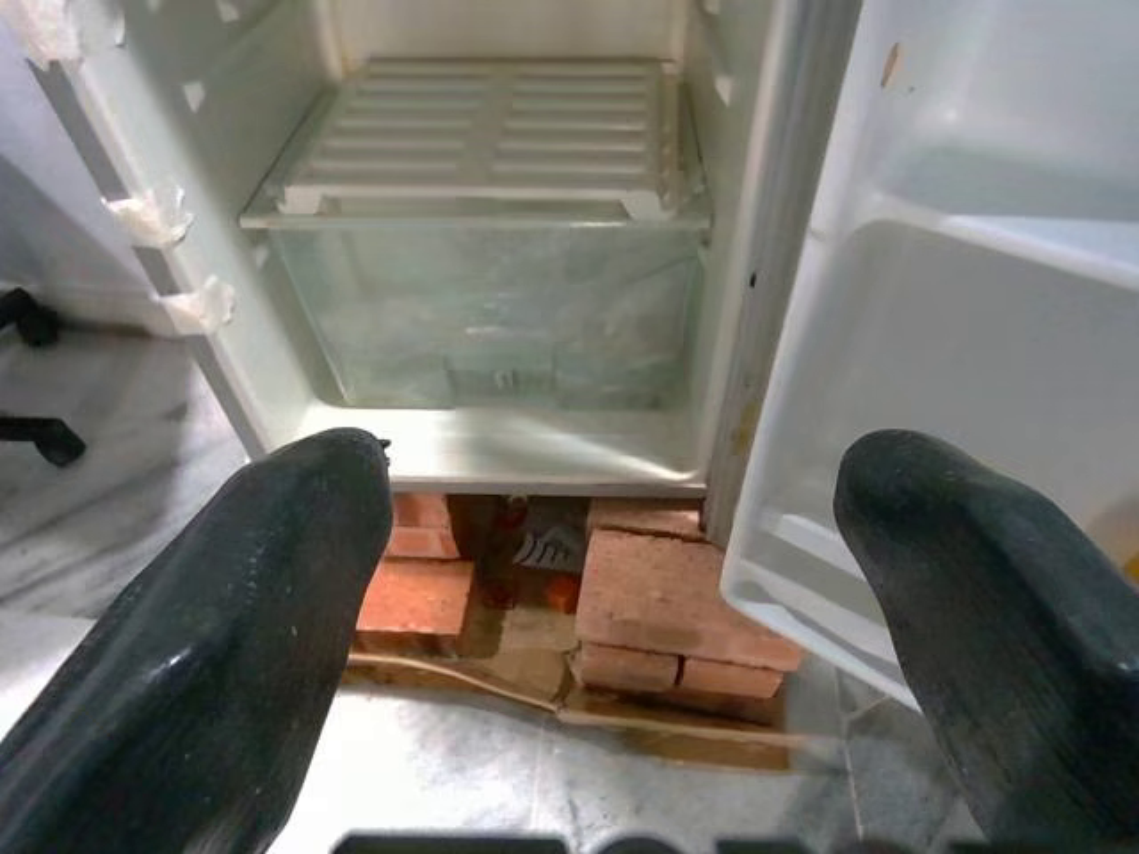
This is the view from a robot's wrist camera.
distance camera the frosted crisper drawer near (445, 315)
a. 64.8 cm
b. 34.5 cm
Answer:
a
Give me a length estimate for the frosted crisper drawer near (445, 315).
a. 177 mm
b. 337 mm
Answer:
b
